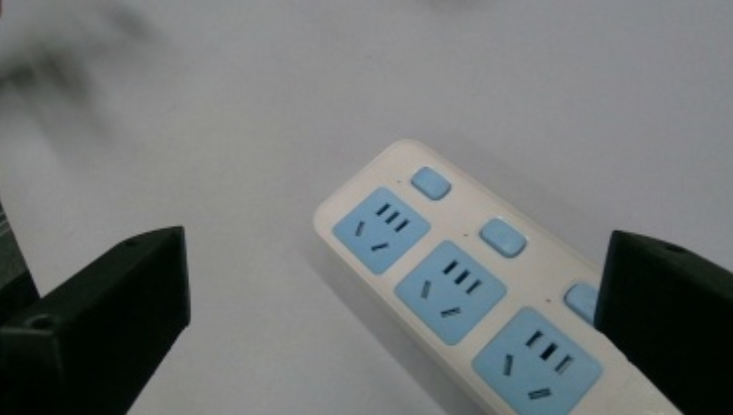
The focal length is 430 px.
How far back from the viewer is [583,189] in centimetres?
22.3

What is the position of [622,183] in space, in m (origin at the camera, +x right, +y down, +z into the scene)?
(0.128, -0.012, 0.221)

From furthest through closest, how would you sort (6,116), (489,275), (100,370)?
(6,116) → (489,275) → (100,370)

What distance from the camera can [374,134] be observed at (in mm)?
266

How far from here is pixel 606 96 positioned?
0.248 meters

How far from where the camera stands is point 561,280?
0.571 ft

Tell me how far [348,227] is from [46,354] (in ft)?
0.501

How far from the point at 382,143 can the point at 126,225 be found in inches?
6.64

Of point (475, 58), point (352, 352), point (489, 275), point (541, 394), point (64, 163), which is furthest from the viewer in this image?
point (64, 163)

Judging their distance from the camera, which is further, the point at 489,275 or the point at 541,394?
the point at 489,275

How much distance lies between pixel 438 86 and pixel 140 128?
0.703 feet

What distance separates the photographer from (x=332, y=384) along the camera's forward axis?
0.648 ft

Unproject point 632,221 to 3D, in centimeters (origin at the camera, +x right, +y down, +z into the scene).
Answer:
(12.7, 0.7, 21.1)

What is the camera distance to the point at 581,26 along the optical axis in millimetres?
278

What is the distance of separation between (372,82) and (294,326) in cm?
16.5

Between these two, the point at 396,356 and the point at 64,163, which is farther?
the point at 64,163

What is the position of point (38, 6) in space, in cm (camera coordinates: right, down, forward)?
(-33.8, -20.7, 42.7)

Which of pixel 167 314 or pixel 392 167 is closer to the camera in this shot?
pixel 167 314

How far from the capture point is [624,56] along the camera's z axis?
0.852 feet

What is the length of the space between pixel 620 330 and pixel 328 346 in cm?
14.3

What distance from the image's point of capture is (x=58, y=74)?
361 mm

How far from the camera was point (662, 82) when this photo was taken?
0.808 feet
